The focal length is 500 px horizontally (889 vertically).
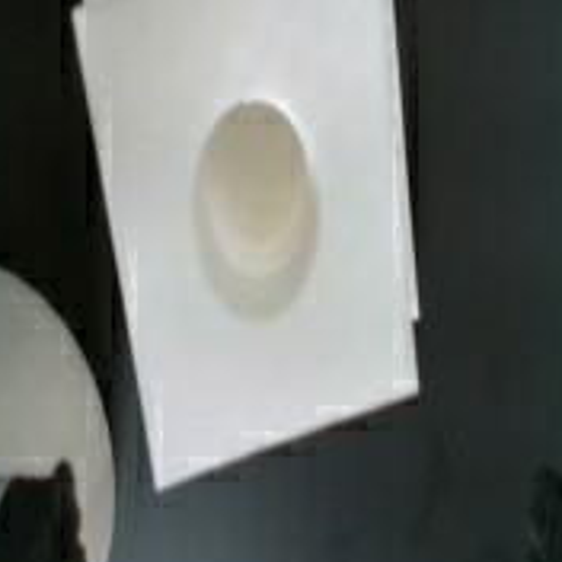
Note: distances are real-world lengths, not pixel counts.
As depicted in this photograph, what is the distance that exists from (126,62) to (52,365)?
85 mm

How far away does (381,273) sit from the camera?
10.0 centimetres

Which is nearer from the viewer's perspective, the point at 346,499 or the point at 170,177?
the point at 170,177

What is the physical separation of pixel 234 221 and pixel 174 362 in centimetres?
2.2

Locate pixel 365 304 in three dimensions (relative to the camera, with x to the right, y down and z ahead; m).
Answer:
(0.017, 0.003, 0.101)

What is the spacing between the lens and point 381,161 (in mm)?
97

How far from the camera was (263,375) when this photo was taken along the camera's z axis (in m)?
0.103

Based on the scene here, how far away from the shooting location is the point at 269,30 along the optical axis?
0.093 m

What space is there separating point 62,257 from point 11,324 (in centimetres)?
1.9

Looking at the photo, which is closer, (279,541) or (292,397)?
(292,397)

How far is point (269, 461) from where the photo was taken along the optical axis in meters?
0.179

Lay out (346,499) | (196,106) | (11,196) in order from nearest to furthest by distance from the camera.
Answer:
1. (196,106)
2. (11,196)
3. (346,499)

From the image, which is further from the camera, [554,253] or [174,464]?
[554,253]

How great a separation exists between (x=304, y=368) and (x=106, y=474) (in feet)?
0.319

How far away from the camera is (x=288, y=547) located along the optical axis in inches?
7.31

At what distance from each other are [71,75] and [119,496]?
0.272 feet

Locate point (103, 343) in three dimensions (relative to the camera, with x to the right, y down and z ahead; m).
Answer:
(-0.060, 0.012, 0.169)

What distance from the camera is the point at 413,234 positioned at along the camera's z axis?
0.549 feet

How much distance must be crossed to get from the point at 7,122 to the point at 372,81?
11.9cm

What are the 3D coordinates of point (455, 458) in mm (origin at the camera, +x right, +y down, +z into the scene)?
(62, 35, 182)

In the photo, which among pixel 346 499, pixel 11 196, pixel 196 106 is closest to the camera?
pixel 196 106

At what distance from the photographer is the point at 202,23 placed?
0.092 meters

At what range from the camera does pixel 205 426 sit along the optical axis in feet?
0.342
